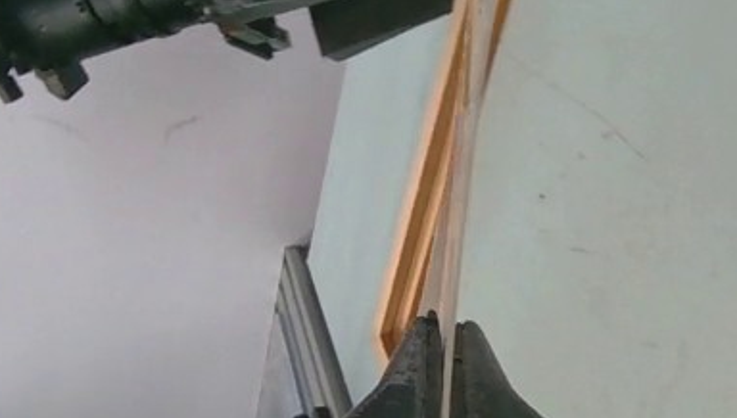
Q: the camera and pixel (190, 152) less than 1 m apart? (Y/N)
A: Y.
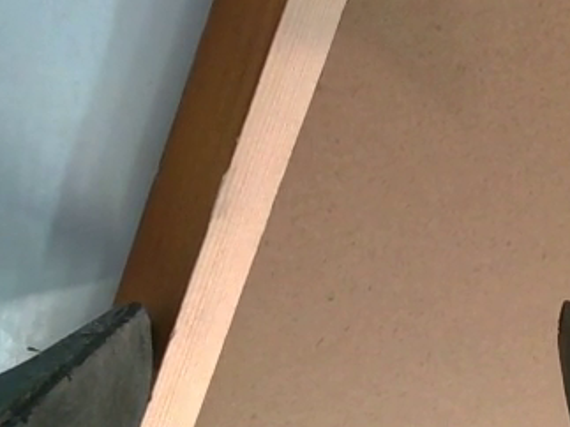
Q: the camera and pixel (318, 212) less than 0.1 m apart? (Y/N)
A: N.
